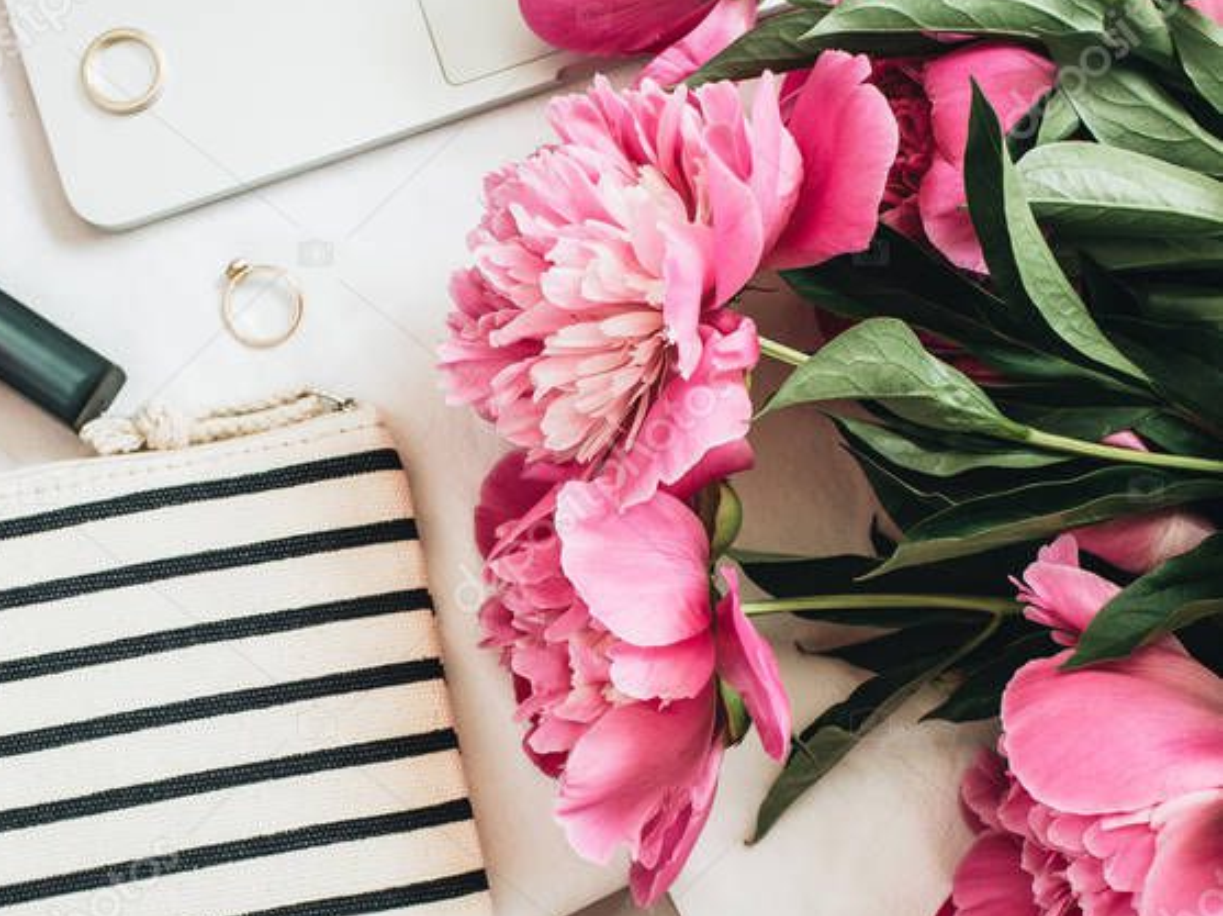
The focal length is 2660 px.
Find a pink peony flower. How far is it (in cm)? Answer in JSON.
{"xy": [657, 266], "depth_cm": 56.9}
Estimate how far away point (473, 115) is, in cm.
74.2
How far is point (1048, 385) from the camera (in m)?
0.61
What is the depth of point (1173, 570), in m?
0.58
